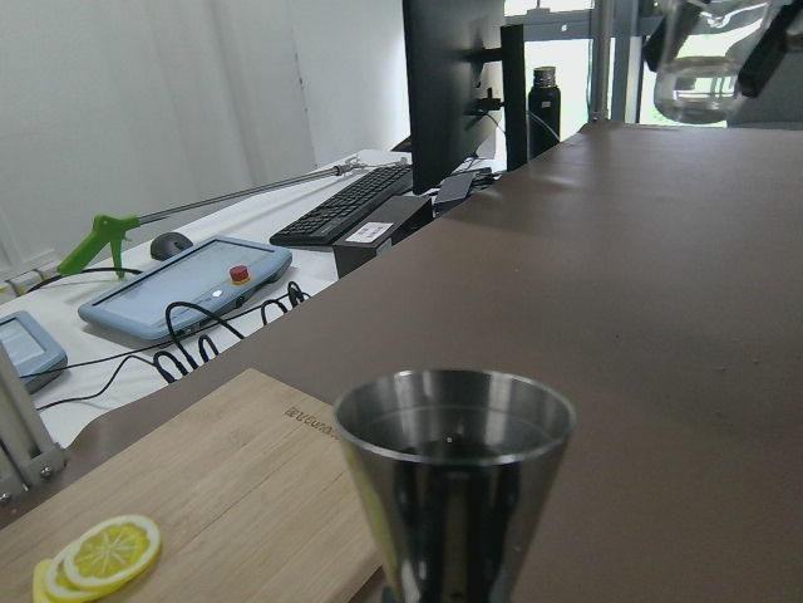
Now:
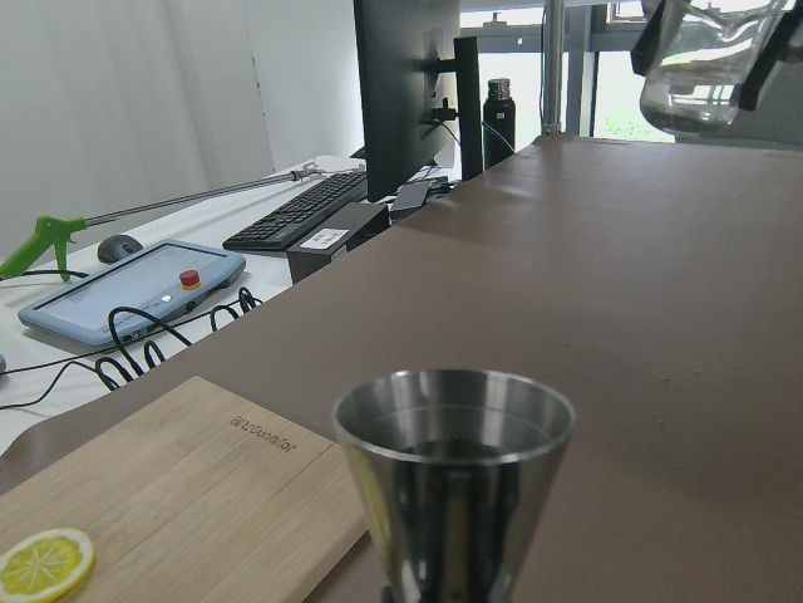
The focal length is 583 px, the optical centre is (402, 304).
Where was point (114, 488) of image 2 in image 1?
[177, 476]
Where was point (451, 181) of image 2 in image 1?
[494, 172]
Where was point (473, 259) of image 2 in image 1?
[521, 250]
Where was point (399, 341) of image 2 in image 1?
[448, 333]
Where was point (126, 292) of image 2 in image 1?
[178, 288]
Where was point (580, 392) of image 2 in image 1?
[635, 384]
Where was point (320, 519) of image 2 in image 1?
hidden
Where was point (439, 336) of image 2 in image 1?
[488, 328]
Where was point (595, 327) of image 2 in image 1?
[649, 318]
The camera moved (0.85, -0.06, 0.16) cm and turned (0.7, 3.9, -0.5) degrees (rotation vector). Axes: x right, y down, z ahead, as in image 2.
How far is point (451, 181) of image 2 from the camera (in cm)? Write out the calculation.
Match in image 1: (494, 172)
Lens distortion: small
With the camera's turn undone = (494, 172) rotated by (-0.7, -3.9, 0.5) degrees = (455, 181)
Disparity in x = 455 - 451 = 4 px, too small to triangulate
Depth by eye ≈ 125.7 cm
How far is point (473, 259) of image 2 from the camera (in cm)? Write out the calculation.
Match in image 1: (521, 250)
Lens distortion: small
With the camera's turn undone = (521, 250) rotated by (-0.7, -3.9, 0.5) degrees = (480, 259)
Disparity in x = 480 - 473 = 7 px, too small to triangulate
Depth by eye ≈ 75.2 cm
